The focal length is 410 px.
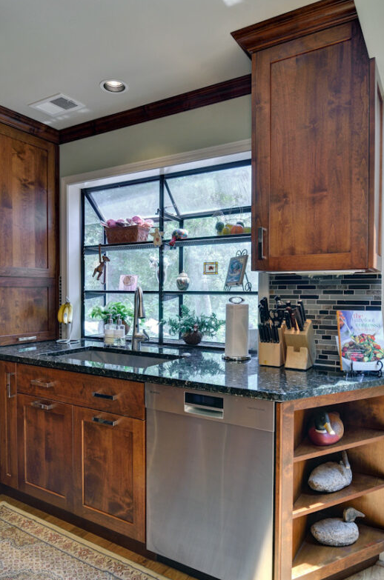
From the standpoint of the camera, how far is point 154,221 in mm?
3095

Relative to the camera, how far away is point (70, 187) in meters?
3.32

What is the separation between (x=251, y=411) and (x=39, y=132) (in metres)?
2.69

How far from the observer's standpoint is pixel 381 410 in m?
2.01

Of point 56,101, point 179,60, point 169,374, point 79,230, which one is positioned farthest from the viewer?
point 79,230

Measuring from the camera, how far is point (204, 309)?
2863 mm

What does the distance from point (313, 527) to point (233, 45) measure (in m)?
2.42

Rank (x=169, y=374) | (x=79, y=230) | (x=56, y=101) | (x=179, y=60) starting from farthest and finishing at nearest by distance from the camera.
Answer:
(x=79, y=230) > (x=56, y=101) > (x=179, y=60) > (x=169, y=374)

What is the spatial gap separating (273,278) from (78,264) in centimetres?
175

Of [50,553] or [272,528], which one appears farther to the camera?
[50,553]

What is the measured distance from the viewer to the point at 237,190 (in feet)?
8.98

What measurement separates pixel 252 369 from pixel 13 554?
154cm

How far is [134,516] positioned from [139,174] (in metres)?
2.19

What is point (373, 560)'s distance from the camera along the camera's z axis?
197cm

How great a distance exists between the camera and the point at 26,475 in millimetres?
2482

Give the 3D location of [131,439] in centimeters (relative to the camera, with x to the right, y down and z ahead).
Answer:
(-30, 74, 201)

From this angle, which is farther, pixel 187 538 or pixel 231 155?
pixel 231 155

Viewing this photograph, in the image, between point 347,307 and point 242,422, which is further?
point 347,307

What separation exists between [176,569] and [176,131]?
2517 mm

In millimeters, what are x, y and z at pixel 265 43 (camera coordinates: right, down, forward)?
(354, -1196, 2033)

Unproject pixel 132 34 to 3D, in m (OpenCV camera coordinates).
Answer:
(-0.29, -1.26, 2.06)

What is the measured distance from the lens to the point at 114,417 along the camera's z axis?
2.07 m

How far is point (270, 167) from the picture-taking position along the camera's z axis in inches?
79.8
